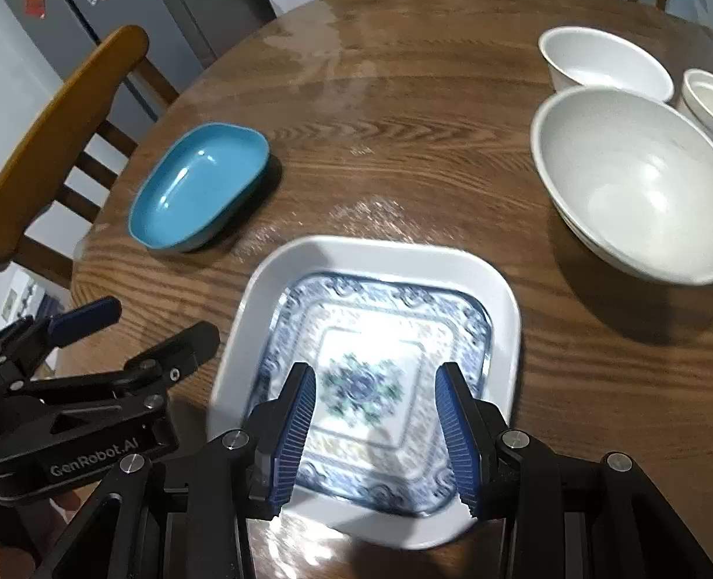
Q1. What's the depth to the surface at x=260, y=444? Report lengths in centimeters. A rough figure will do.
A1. The range from the camera to the surface at x=260, y=444 is 8 centimeters.

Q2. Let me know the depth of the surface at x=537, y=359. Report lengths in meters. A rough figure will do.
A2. From the viewpoint of this photo, the surface at x=537, y=359 is 0.17 meters away.

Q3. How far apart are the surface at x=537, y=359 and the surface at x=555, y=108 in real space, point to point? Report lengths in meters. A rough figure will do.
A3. Straight-line distance, the surface at x=537, y=359 to the surface at x=555, y=108: 0.14 meters.

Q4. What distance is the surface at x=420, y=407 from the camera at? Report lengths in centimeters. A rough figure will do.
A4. The distance from the camera to the surface at x=420, y=407 is 17 centimeters.

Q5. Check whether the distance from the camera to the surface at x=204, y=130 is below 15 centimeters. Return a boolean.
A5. false

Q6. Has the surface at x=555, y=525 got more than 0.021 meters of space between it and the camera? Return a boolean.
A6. true

